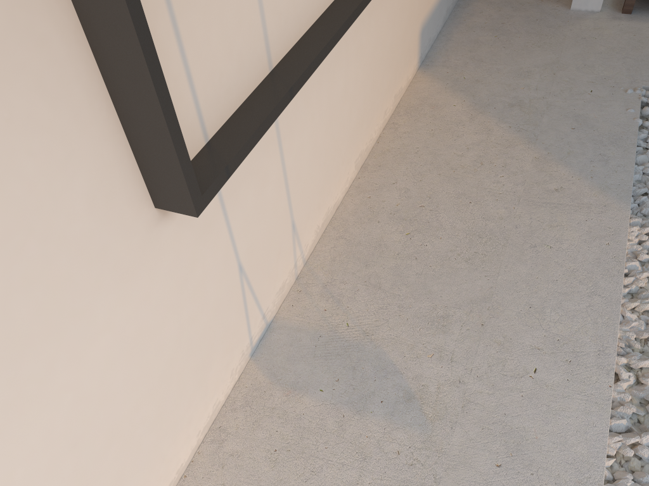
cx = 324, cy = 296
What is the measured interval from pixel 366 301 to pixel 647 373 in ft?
2.97

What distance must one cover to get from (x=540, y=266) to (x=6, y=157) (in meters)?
1.70

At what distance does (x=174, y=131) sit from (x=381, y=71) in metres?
1.62

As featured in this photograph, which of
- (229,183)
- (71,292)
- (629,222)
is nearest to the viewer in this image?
(71,292)

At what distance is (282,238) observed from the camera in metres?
1.84

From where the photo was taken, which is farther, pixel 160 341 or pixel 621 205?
pixel 621 205

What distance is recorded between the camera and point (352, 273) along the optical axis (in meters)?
2.04

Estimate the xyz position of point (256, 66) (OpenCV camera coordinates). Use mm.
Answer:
(-168, -567, 1383)

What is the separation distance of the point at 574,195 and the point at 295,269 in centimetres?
115

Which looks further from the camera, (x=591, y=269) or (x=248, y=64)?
(x=591, y=269)

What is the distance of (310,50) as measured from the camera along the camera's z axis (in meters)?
1.51

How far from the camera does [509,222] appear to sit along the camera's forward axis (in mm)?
2145

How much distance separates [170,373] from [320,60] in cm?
92

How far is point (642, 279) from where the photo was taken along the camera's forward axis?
6.45 feet

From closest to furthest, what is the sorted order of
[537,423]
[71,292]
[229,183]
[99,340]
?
[71,292]
[99,340]
[229,183]
[537,423]

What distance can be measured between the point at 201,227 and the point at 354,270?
2.62 feet

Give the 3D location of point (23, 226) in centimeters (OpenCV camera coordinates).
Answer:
(-47, -11, 88)

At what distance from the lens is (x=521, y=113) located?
2.61m

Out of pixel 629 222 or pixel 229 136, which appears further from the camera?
pixel 629 222

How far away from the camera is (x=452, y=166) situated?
7.86 ft

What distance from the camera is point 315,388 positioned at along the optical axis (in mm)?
1733

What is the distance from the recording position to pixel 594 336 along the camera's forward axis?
5.82ft

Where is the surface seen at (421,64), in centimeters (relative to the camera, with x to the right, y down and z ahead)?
(52, -123, 299)
